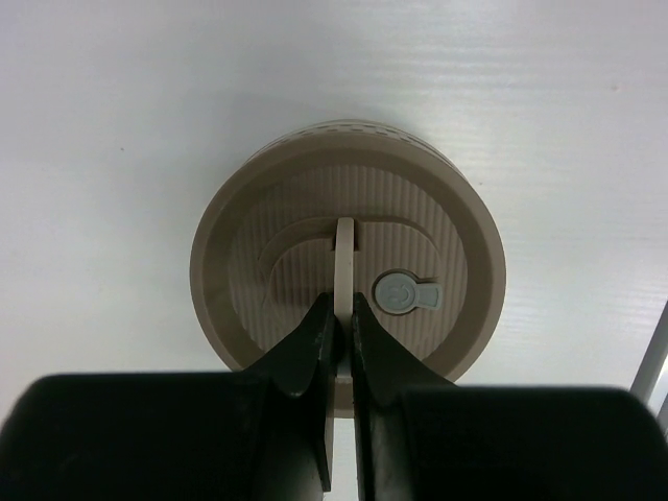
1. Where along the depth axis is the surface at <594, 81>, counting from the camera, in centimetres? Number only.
17.2
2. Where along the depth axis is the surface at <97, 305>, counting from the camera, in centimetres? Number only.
22.7
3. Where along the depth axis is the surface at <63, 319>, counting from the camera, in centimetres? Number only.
23.2
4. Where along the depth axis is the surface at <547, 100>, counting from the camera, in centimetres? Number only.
17.6
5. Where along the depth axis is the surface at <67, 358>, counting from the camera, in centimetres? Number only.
24.2
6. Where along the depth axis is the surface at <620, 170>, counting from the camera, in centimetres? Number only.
18.6
